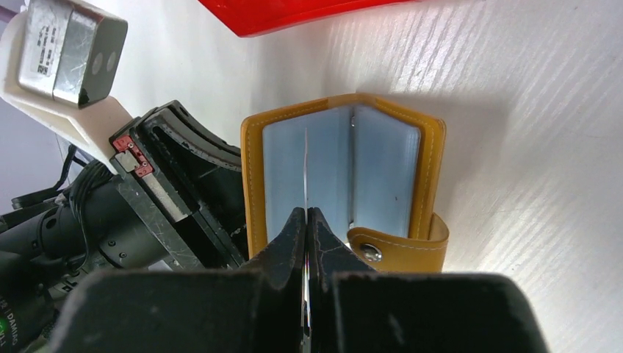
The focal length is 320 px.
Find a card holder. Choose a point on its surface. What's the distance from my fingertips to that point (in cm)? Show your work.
Where the fingertips would meet: at (306, 213), depth ≈ 15.0 cm
Card holder: at (372, 141), depth ≈ 15.7 cm
Ahead = object depth - fingertip depth = 15.7 - 15.0 = 0.7 cm
Right of the fingertips ≈ 3.3 cm
Down from the fingertips ≈ -3.5 cm
Straight-line distance = √(ahead² + right² + down²) = √(0.7² + 3.3² + (-3.5)²) = 4.9 cm
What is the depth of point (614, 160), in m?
0.13
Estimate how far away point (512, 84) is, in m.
0.14
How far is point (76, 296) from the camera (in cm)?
3.3
